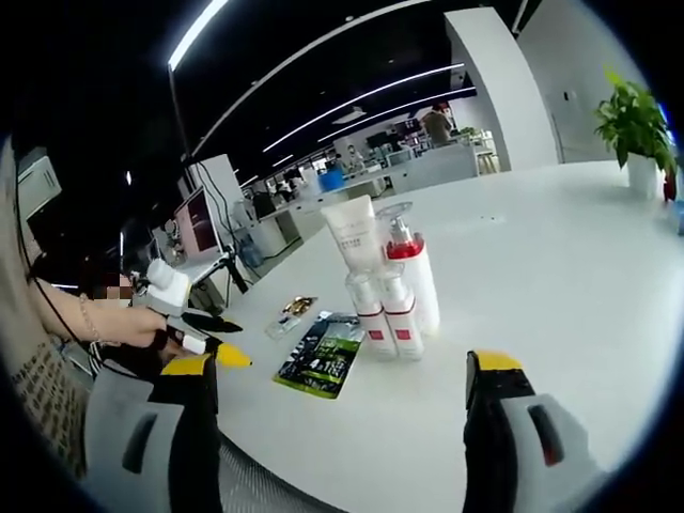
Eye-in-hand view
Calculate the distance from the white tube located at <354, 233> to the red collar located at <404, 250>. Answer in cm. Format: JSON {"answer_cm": 5.8}
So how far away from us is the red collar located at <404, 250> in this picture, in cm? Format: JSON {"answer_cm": 22.0}
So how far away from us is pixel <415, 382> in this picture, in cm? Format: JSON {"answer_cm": 20.7}
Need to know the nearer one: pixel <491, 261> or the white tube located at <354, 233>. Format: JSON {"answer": "white tube located at <354, 233>"}
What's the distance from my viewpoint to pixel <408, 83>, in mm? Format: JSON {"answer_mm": 3679}
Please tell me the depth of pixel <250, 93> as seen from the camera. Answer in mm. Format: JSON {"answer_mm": 2468}
